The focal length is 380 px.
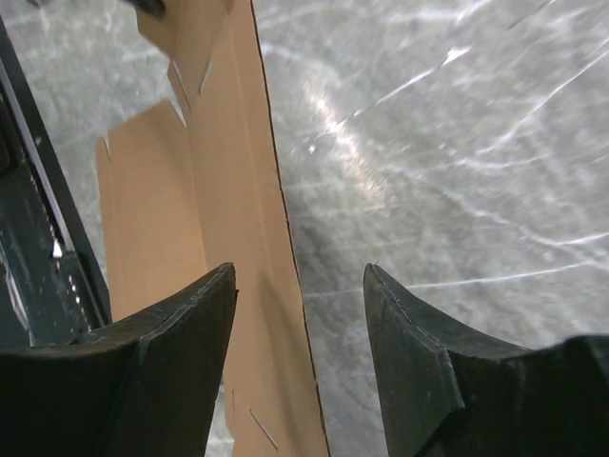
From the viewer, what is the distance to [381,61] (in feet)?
1.194

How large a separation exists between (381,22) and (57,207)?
396 millimetres

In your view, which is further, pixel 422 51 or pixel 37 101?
pixel 37 101

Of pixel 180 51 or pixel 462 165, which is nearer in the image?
pixel 180 51

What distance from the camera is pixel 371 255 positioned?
344 mm

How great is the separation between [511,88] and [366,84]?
0.132 meters

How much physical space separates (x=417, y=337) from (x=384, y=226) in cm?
27.1

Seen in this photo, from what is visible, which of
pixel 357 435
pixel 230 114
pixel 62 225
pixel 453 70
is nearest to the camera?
pixel 230 114

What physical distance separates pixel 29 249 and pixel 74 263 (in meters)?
0.058

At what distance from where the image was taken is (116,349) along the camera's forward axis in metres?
0.064

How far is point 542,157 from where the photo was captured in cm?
32.7

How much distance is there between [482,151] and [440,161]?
38 millimetres

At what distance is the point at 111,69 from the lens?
418 millimetres

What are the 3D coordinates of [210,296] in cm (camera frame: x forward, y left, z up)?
(11.3, 3.0, -2.1)

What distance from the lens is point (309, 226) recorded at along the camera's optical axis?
357 mm

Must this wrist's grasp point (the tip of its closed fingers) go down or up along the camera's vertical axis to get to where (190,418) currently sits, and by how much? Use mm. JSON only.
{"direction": "down", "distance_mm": 31}

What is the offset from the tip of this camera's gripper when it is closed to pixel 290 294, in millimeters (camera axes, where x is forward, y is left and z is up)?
(6, 3, -10)

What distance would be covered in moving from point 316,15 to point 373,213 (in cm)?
21.4

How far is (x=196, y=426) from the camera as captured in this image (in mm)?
101

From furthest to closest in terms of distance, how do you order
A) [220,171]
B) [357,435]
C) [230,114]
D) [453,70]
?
[453,70] → [357,435] → [220,171] → [230,114]

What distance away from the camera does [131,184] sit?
374 mm

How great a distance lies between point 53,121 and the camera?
0.425 meters

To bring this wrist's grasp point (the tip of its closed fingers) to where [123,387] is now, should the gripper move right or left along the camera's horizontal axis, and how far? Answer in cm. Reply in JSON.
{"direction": "left", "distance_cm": 2.7}

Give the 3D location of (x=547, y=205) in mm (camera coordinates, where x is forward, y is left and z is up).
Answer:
(322, -205, 19)

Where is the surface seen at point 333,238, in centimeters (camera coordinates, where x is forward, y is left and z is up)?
(35.2, -2.1, -1.1)

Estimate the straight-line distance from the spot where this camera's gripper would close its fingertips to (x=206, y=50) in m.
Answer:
0.117

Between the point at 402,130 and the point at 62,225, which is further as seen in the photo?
the point at 62,225
